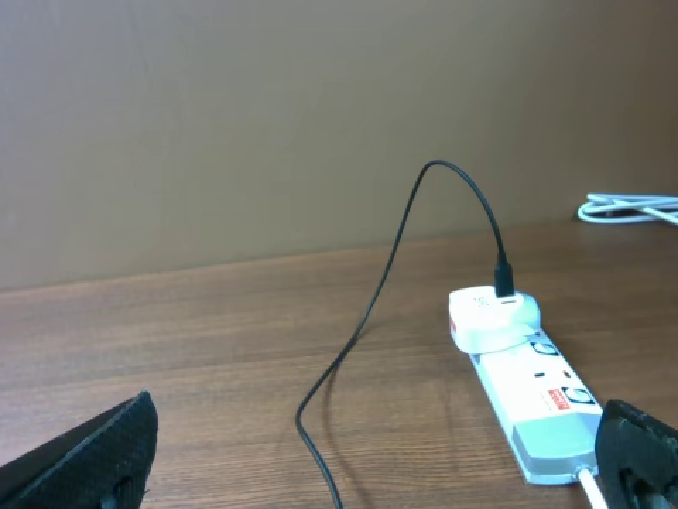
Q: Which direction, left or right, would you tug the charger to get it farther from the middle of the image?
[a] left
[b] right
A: [b] right
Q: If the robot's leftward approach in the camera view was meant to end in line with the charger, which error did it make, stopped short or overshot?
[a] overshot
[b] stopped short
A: [a] overshot
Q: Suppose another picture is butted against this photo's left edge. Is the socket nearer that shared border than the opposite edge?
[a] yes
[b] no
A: [b] no
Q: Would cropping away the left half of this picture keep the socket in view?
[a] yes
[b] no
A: [a] yes
